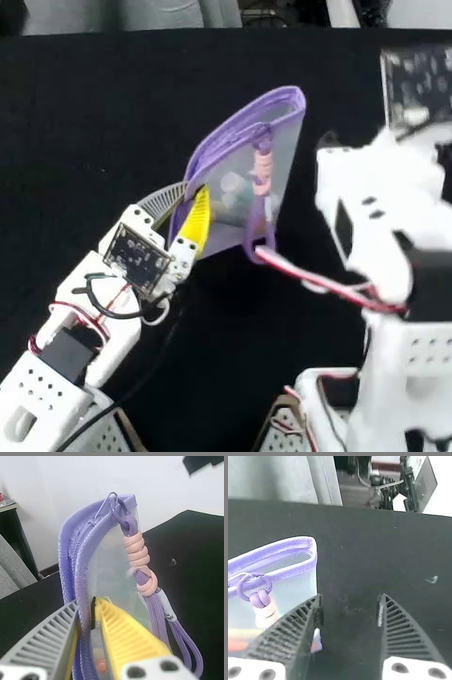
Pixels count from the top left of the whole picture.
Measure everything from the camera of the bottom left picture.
Prompt: From the viewpoint of this shot, is the surface at <176, 668> under 20cm away? Answer yes or no.
Response: yes

Prompt: Along the viewing direction, how far away is the surface at <69, 557>? Round it.
Response: 12cm

Prompt: Looking at this photo, what's the depth of the surface at <188, 592>? Round it.
Response: 34cm

